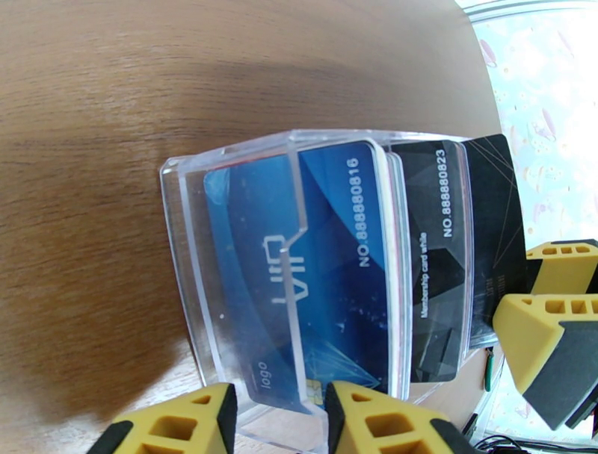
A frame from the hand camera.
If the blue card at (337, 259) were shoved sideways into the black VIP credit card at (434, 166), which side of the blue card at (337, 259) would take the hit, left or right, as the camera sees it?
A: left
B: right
B
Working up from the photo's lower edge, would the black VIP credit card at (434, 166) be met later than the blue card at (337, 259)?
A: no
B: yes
B
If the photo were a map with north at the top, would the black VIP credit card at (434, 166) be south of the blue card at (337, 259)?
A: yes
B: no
B
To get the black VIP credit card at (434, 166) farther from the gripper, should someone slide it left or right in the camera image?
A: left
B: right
B
